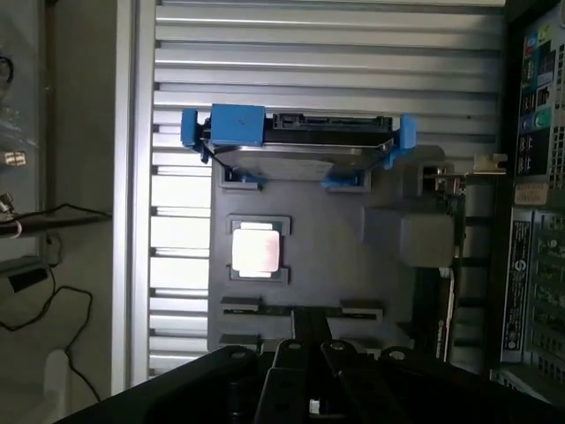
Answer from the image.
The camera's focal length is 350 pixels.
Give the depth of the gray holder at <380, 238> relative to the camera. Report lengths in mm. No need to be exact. 256
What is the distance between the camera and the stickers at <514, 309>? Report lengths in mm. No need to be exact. 311
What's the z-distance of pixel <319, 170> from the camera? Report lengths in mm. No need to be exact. 246
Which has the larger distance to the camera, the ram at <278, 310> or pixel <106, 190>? pixel <106, 190>
